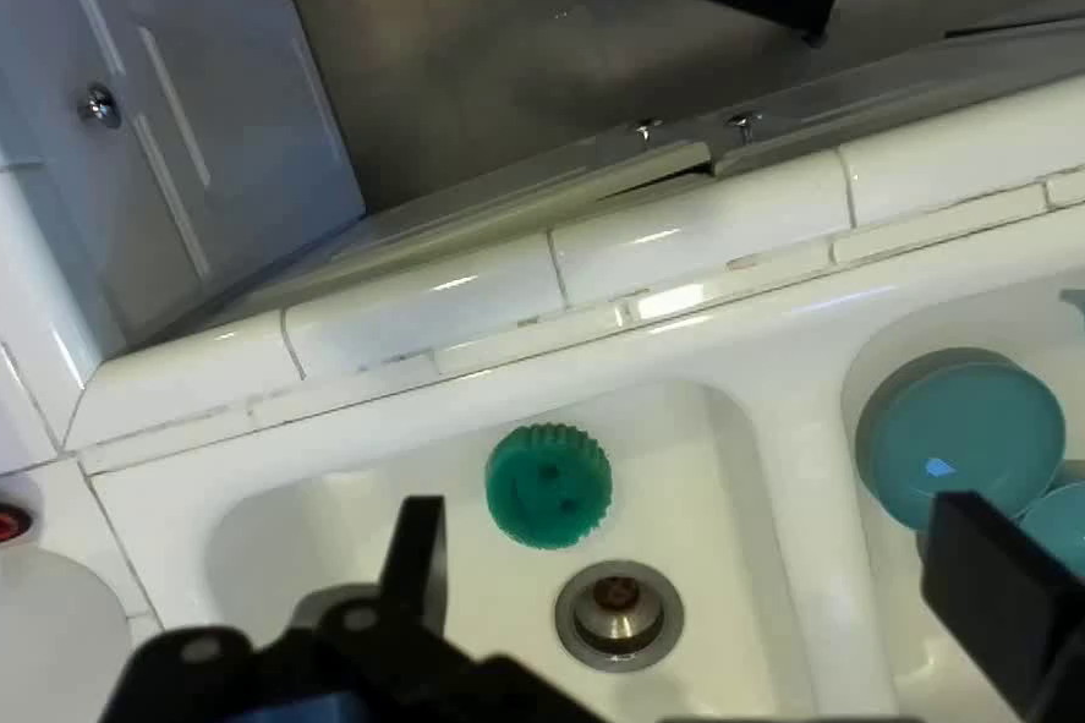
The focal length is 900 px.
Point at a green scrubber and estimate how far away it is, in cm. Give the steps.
Location: (547, 489)
Endpoints: (485, 486), (612, 486)
Apparent size = 612 − 485 = 127 px
Actual size ≈ 10.0 cm
Depth = focal length × actual size / apparent size = 900 × 10.0 / 127 = 70.9 cm
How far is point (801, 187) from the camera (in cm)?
46.2
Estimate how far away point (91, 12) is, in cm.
63.2
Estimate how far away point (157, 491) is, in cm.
53.8
